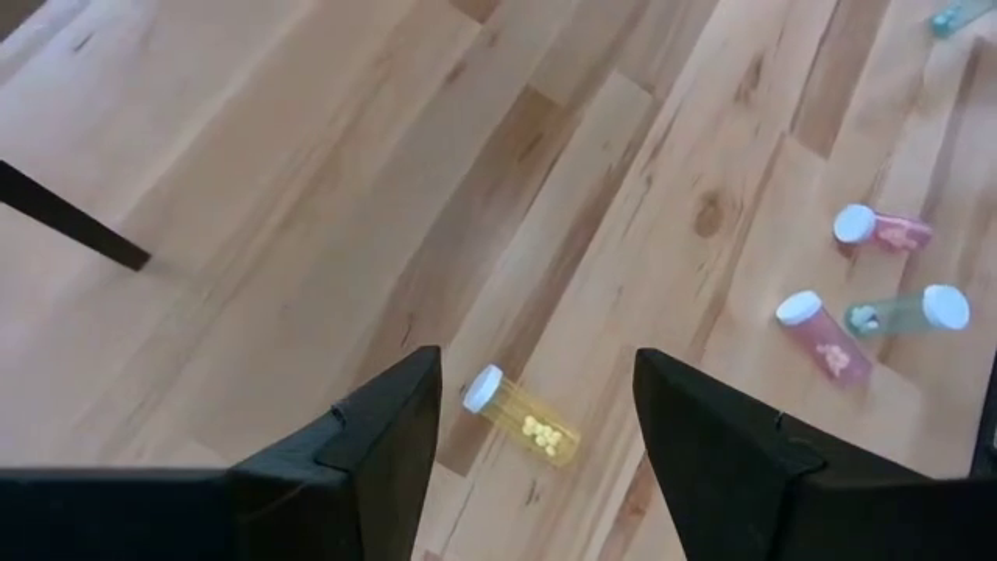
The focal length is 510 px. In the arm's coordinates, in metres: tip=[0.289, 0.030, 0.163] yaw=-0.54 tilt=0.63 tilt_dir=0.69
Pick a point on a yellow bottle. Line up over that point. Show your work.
Yellow bottle: pixel (496, 398)
Where the gripper would land: (446, 394)
Error right in the image ≈ 0.028 m
Error up in the image ≈ -0.002 m
Image right, in the arm's axes = (cos(yaw), sin(yaw)) = (cos(-0.54), sin(-0.54)) = (0.858, -0.514)
Image up, in the arm's axes = (-sin(yaw), cos(yaw)) = (0.514, 0.858)
Move = error right × image right + error up × image up = 0.028 × (0.858, -0.514) + (-0.002) × (0.514, 0.858) = (0.023, -0.016) m
New position = tip + move = (0.289, 0.030) + (0.023, -0.016) = (0.312, 0.014) m
Length of the move = √(0.023² + (-0.016)²) = 0.028 m
Lined up to begin with (within 0.02 m)? 0.028 ≥ 0.02, so no
